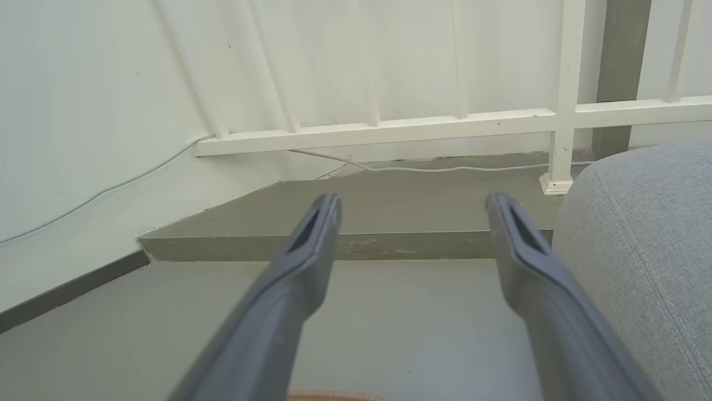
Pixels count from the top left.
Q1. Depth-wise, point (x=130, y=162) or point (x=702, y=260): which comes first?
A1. point (x=702, y=260)

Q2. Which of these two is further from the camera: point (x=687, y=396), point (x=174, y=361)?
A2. point (x=174, y=361)

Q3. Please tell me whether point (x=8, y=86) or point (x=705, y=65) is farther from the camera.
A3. point (x=8, y=86)

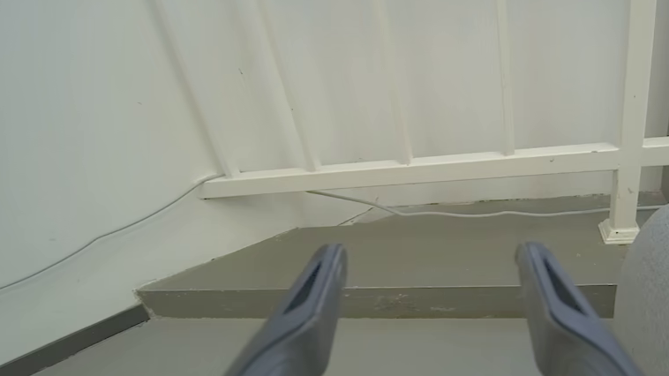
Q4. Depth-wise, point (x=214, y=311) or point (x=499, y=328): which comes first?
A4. point (x=499, y=328)

